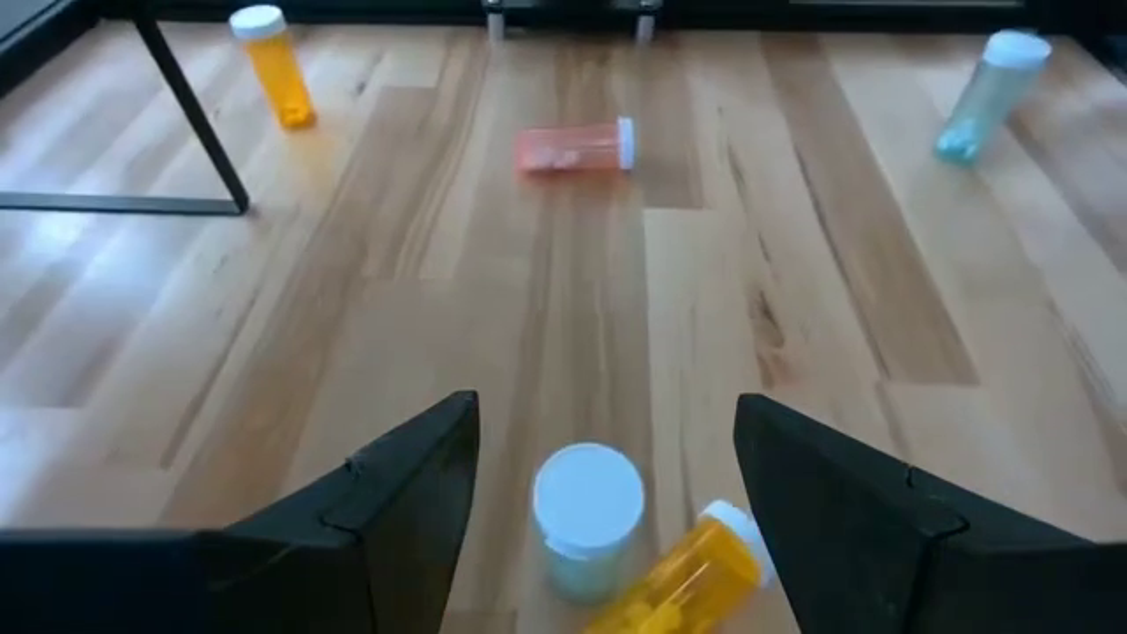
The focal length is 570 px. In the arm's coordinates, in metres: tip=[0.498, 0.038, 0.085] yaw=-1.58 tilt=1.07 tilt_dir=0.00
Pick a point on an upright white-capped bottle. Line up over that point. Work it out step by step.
Upright white-capped bottle: at (587, 511)
Where the gripper would land: (613, 499)
Error right in the picture ≈ -0.006 m
Error up in the picture ≈ -0.003 m
Picture right, in the arm's axes = (cos(yaw), sin(yaw)) = (cos(-1.58), sin(-1.58)) = (-0.009, -1.000)
Picture up, in the arm's axes = (-sin(yaw), cos(yaw)) = (1.000, -0.009)
Move = error right · picture right + error up · picture up = -0.006 · (-0.009, -1.000) + (-0.003) · (1.000, -0.009) = (-0.003, 0.006) m
Target = tip + move = (0.498, 0.038) + (-0.003, 0.006) = (0.495, 0.044) m
Distance to move = √((-0.003)² + 0.006²) = 0.007 m
Lined up to begin with (within 0.02 m)? 0.007 < 0.02, so yes
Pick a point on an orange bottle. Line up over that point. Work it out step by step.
Orange bottle: at (680, 573)
Where the gripper would land: (613, 499)
Error right in the picture ≈ 0.022 m
Error up in the picture ≈ -0.003 m
Picture right, in the arm's axes = (cos(yaw), sin(yaw)) = (cos(-1.58), sin(-1.58)) = (-0.009, -1.000)
Picture up, in the arm's axes = (-sin(yaw), cos(yaw)) = (1.000, -0.009)
Move = error right · picture right + error up · picture up = 0.022 · (-0.009, -1.000) + (-0.003) · (1.000, -0.009) = (-0.003, -0.022) m
Target = tip + move = (0.498, 0.038) + (-0.003, -0.022) = (0.495, 0.016) m
Distance to move = √((-0.003)² + (-0.022)²) = 0.022 m
Lined up to begin with (within 0.02 m)? 0.022 ≥ 0.02, so no
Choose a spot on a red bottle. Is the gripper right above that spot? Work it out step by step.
Red bottle: at (573, 148)
Where the gripper would land: (613, 499)
Error right in the picture ≈ -0.008 m
Error up in the picture ≈ 0.216 m
Picture right, in the arm's axes = (cos(yaw), sin(yaw)) = (cos(-1.58), sin(-1.58)) = (-0.009, -1.000)
Picture up, in the arm's axes = (-sin(yaw), cos(yaw)) = (1.000, -0.009)
Move = error right · picture right + error up · picture up = -0.008 · (-0.009, -1.000) + 0.216 · (1.000, -0.009) = (0.216, 0.006) m
Target = tip + move = (0.498, 0.038) + (0.216, 0.006) = (0.714, 0.044) m
Distance to move = √(0.216² + 0.006²) = 0.216 m
Lined up (within 0.02 m)? 0.216 ≥ 0.02, so no
